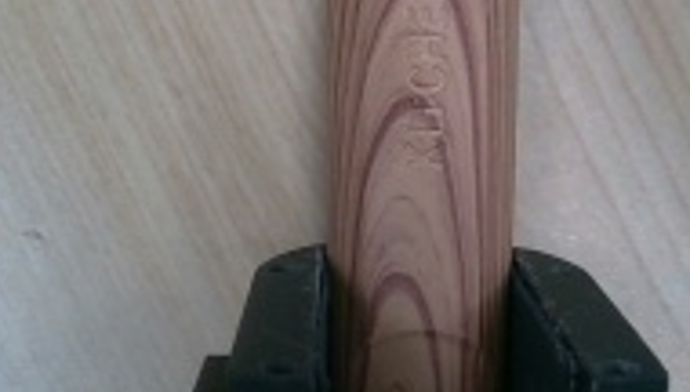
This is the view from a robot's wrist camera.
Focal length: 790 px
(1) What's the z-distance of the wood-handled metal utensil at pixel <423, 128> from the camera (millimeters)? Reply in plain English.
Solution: From the lens, the wood-handled metal utensil at pixel <423, 128> is about 85 mm away.
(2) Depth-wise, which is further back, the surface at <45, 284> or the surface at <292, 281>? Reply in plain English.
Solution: As for the surface at <45, 284> and the surface at <292, 281>, the farther away is the surface at <45, 284>.
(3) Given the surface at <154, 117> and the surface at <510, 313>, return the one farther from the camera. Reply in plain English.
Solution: Of the pair the surface at <154, 117> and the surface at <510, 313>, the one farther out is the surface at <154, 117>.
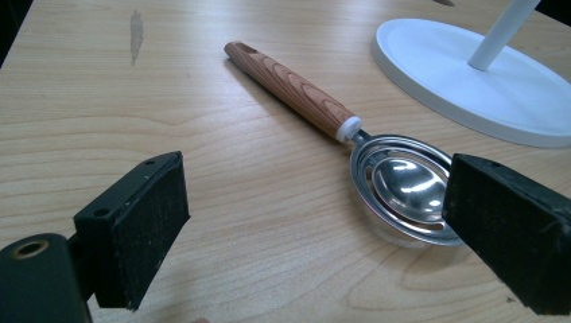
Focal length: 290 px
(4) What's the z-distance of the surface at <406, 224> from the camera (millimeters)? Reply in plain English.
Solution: From the lens, the surface at <406, 224> is about 132 mm away.
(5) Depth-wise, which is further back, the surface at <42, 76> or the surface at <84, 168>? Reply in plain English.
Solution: As for the surface at <42, 76> and the surface at <84, 168>, the farther away is the surface at <42, 76>.
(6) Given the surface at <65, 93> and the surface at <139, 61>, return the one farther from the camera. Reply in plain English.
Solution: Of the pair the surface at <65, 93> and the surface at <139, 61>, the one farther out is the surface at <139, 61>.
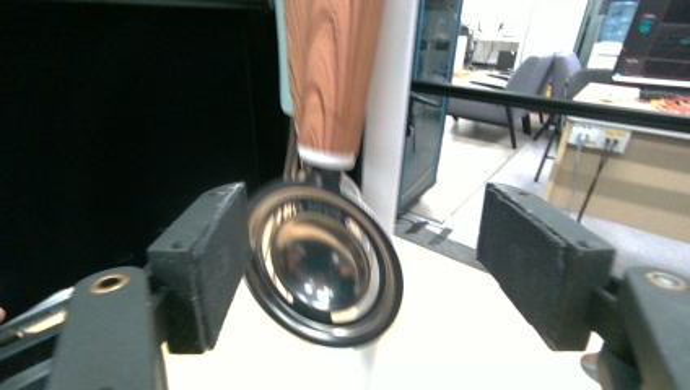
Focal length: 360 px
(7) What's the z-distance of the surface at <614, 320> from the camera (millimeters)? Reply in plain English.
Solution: From the lens, the surface at <614, 320> is about 65 mm away.
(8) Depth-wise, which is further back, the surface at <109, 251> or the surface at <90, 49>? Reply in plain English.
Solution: As for the surface at <109, 251> and the surface at <90, 49>, the farther away is the surface at <109, 251>.
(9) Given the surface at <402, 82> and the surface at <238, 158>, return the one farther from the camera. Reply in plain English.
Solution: Of the pair the surface at <402, 82> and the surface at <238, 158>, the one farther out is the surface at <238, 158>.
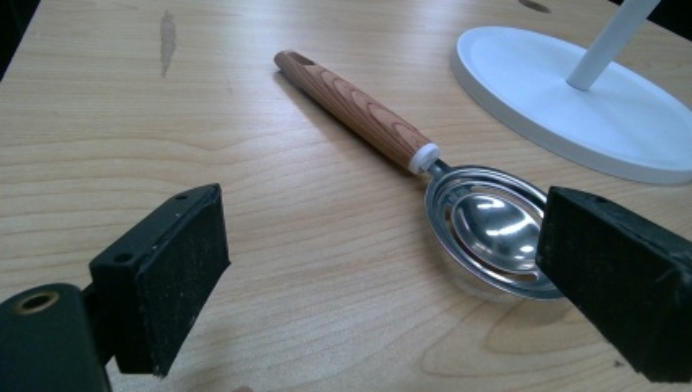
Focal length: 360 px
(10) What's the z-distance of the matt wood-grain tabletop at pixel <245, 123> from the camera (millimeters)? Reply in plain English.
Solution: From the lens, the matt wood-grain tabletop at pixel <245, 123> is about 185 mm away.
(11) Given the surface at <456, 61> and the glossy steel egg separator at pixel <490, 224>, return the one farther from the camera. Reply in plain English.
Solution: Of the pair the surface at <456, 61> and the glossy steel egg separator at pixel <490, 224>, the one farther out is the surface at <456, 61>.
